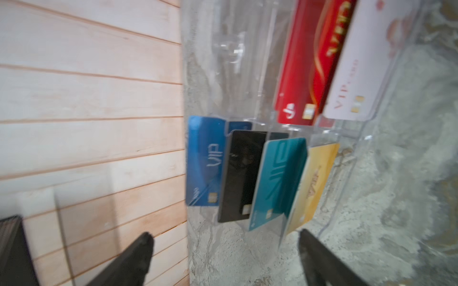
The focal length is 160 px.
1. sideways and vertical correction to aim the gripper at the red credit card at (322, 17) in centimetres?
right 6.1 cm, then up 11.0 cm
2. Is the blue-grey credit card at (207, 128) right of the gripper or left of it?
left
